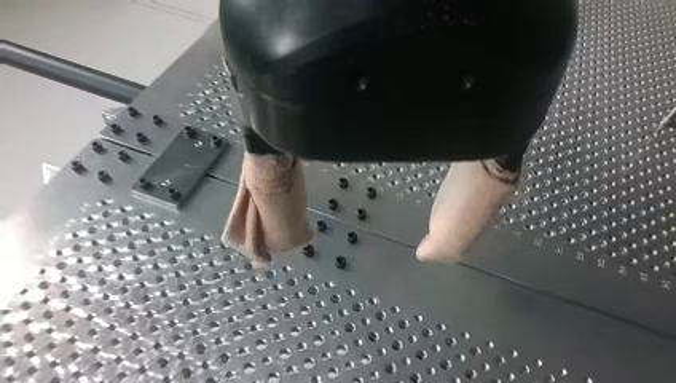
**Question:** Measured from the camera, is the surface at (606, 82) farther than the small black plate at (182, 165)?
**Answer:** Yes.

**Question:** How far apart are the surface at (149, 24) and the small black plate at (182, 165) in real space, point to point?
**Answer:** Around 61.3 inches.

**Question:** Would you say the surface at (23, 246) sits under 40 inches away from the camera?
**Answer:** Yes.

**Question:** Let me know how far beyond the surface at (597, 198) the surface at (149, 24) sits along the viewing direction.
**Answer:** Around 50.4 inches.

**Question:** the camera and the surface at (590, 82) less than 11 inches apart?
**Answer:** No.

**Question:** Depth to the surface at (43, 19), please.
**Answer:** Around 69.0 inches.

**Question:** How far away does the surface at (74, 142) sit from the point where this was shot?
**Answer:** Around 58.3 inches.

